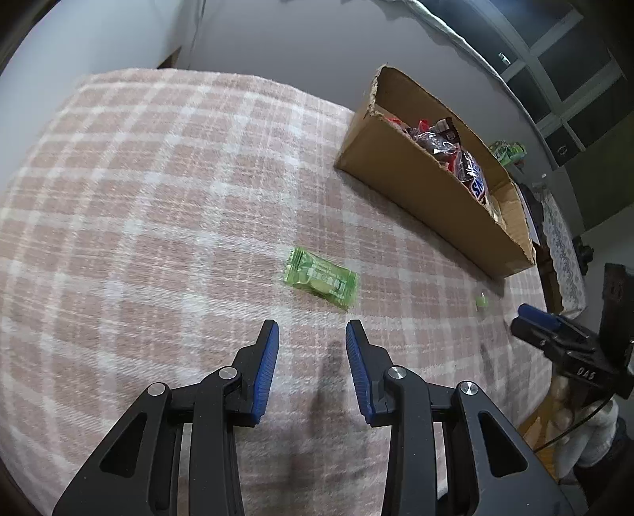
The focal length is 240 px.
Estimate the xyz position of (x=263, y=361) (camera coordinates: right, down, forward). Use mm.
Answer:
(-18, 36, 85)

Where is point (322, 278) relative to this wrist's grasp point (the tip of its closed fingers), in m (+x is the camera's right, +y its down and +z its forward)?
(0.007, -0.026, 0.021)

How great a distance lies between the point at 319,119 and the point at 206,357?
227mm

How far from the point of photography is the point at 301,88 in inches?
22.50

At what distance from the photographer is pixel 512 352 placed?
0.22 metres

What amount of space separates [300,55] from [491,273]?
2.146 ft

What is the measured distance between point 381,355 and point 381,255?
107 mm

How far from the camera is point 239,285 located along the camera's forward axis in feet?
0.44

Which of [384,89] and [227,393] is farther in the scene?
[384,89]

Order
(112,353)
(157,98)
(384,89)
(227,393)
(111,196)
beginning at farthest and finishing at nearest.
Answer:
(384,89) → (157,98) → (111,196) → (112,353) → (227,393)

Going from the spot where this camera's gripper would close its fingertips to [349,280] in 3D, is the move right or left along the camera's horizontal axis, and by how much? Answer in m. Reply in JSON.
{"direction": "right", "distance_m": 0.025}

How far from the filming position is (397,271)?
18.4 centimetres

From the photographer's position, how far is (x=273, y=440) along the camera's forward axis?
0.349 ft

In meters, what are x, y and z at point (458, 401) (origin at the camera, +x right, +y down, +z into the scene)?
(0.047, 0.044, 0.058)

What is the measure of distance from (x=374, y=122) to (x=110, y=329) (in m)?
0.21

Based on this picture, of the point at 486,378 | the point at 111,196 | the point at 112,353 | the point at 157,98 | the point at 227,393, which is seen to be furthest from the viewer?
the point at 486,378

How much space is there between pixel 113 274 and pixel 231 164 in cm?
10.8

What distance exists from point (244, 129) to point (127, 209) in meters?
0.11

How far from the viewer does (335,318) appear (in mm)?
149

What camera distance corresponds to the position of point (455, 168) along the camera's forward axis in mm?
175

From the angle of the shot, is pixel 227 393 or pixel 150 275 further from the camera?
pixel 150 275

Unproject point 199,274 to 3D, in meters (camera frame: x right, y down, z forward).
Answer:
(-0.063, 0.006, 0.125)

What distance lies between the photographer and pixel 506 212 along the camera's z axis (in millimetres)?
268

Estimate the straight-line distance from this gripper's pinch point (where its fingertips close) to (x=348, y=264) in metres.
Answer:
0.06

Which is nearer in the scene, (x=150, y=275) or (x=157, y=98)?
(x=150, y=275)

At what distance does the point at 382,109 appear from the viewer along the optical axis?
0.862 feet

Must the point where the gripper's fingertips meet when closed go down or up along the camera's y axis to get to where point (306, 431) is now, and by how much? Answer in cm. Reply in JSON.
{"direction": "down", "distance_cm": 6.0}
